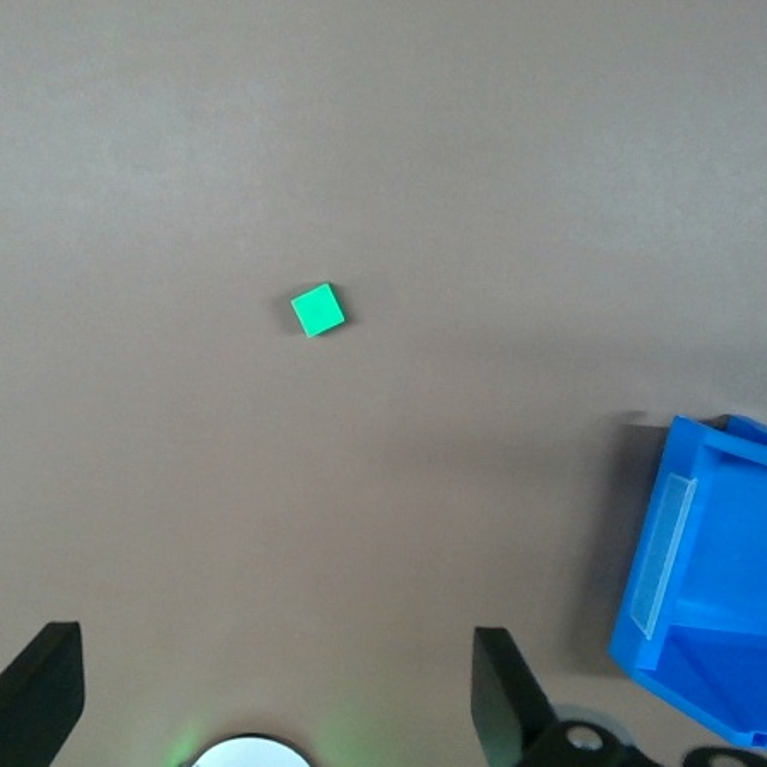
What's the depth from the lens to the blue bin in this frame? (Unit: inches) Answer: 24.8 in
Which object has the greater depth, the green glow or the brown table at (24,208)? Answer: the green glow
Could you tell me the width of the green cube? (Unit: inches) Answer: 1.5 in
